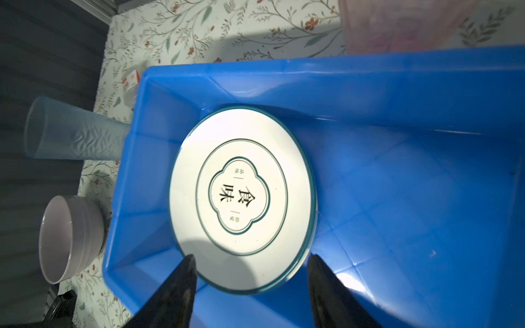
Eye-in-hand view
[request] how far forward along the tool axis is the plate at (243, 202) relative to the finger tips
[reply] Looks like 11.3 centimeters.
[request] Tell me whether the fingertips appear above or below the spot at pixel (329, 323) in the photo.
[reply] In the photo, the fingertips are above the spot at pixel (329, 323).
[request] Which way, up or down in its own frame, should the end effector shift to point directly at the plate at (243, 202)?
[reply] Move down.
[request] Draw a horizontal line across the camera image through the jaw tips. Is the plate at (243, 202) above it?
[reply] Yes.
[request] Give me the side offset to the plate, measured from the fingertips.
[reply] It comes to 1.0 centimeters left.
